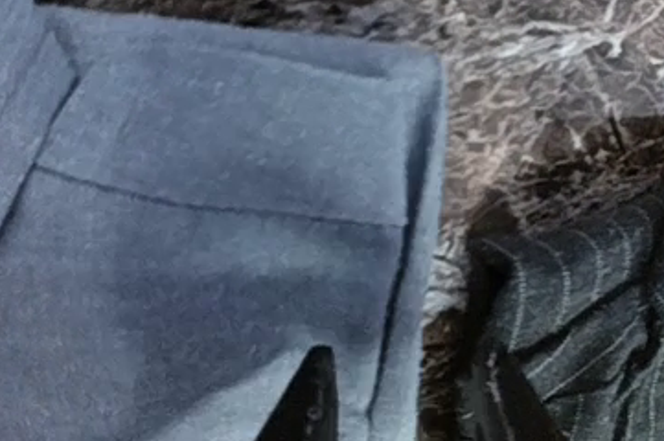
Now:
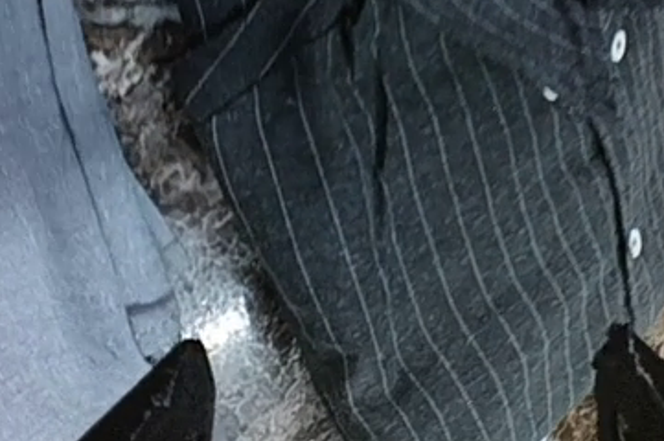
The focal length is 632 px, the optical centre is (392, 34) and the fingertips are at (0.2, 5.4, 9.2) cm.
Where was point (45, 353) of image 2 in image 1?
out of view
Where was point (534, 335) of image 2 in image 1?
out of view
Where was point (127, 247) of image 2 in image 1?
out of view
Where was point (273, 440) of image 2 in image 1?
out of view
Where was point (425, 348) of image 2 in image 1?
out of view
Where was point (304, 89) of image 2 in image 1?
[581, 424]
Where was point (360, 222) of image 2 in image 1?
out of view
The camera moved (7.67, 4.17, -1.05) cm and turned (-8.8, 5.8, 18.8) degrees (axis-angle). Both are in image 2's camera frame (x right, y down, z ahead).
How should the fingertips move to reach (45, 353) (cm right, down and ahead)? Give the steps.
In image 1: out of view, so can't triangulate
Estimated depth ~ 11.2 cm
Right of the camera ~ -7.6 cm
Down from the camera ~ 7.0 cm
From the fingertips = (right, down, depth) - fingertips = (-7.6, 7.0, 11.2) - (0.2, 5.4, 9.2) = (-7.8, 1.6, 2.0) cm
Between the fingers? no
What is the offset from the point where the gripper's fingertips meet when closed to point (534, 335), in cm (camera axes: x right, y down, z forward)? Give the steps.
In image 1: out of view, so can't triangulate
Estimated depth ~ 19.2 cm
Right of the camera ~ 4.8 cm
Down from the camera ~ 10.1 cm
From the fingertips = (right, down, depth) - fingertips = (4.8, 10.1, 19.2) - (0.2, 5.4, 9.2) = (4.6, 4.7, 10.0) cm
Between the fingers? no
